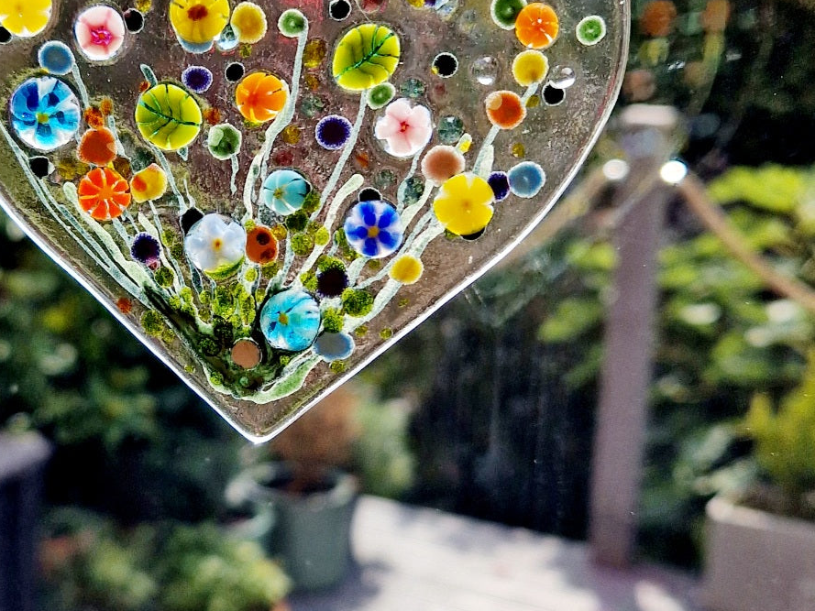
The point at [589, 5] vs the fence post: is the first one nearer the camera? Yes.
Can you tell how far the potted plant at [326, 480] is from the camera? Roughly is fine. Roughly 15 feet.
What distance separates the point at [158, 128] from the camera? Roughly is fine. Roughly 9 feet.
